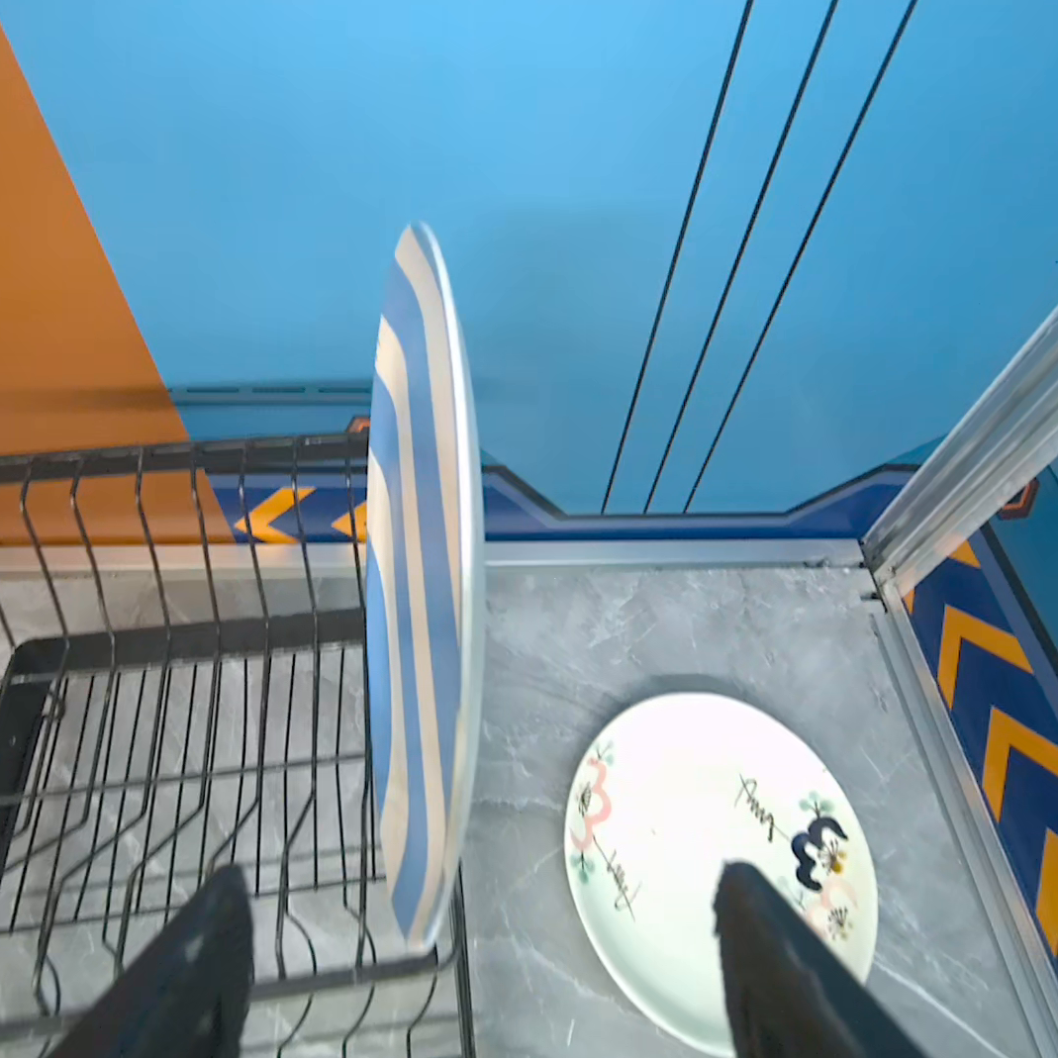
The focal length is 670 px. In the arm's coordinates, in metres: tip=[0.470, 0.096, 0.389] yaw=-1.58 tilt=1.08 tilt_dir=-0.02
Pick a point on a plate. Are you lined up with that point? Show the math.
Plate: at (700, 789)
Spot straight below the gripper: (467, 989)
Error right in the picture ≈ 0.161 m
Error up in the picture ≈ 0.106 m
Picture right, in the arm's axes = (cos(yaw), sin(yaw)) = (cos(-1.58), sin(-1.58)) = (-0.009, -1.000)
Picture up, in the arm's axes = (-sin(yaw), cos(yaw)) = (1.000, -0.009)
Move = error right × picture right + error up × picture up = 0.161 × (-0.009, -1.000) + 0.106 × (1.000, -0.009) = (0.105, -0.162) m
Goal = tip + move = (0.470, 0.096) + (0.105, -0.162) = (0.575, -0.066) m
Distance to move = √(0.105² + (-0.162)²) = 0.193 m
Lined up (within 0.02 m)? 0.193 ≥ 0.02, so no
